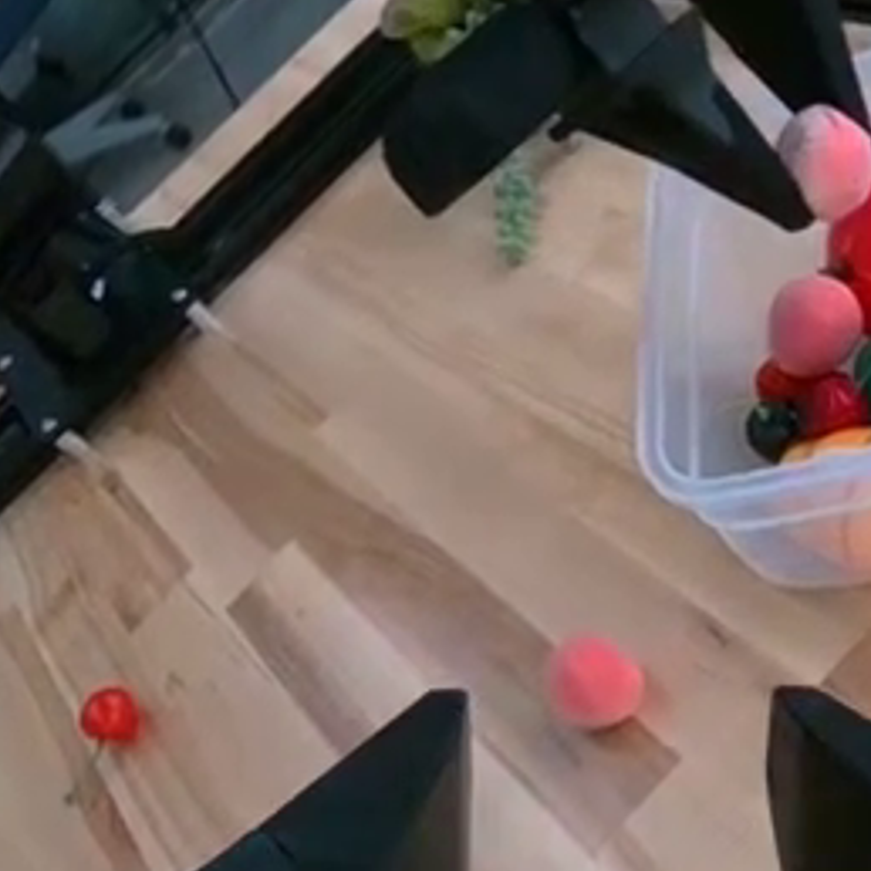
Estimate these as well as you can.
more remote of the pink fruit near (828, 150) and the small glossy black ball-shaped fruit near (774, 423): small glossy black ball-shaped fruit
